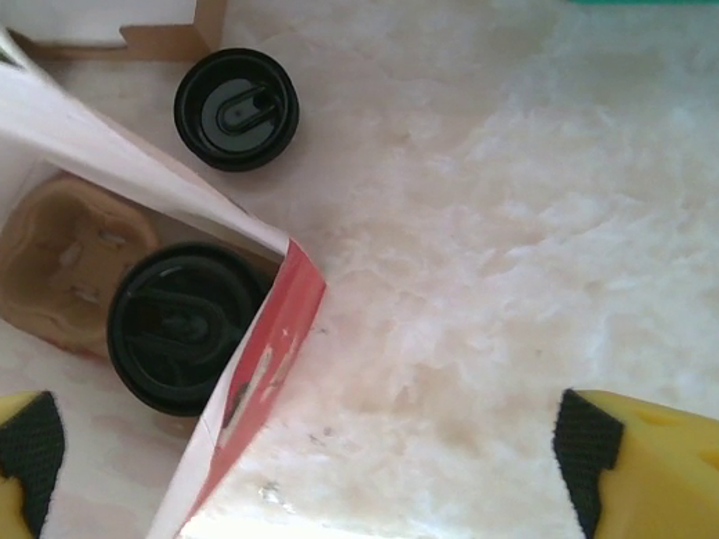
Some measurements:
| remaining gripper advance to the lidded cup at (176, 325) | 15.1 cm |
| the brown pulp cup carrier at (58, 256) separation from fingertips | 35.5 cm |
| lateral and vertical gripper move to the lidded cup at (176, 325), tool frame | Left 6.5 cm; down 9.6 cm |
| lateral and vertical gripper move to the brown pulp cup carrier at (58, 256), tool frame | Left 18.2 cm; down 12.9 cm |
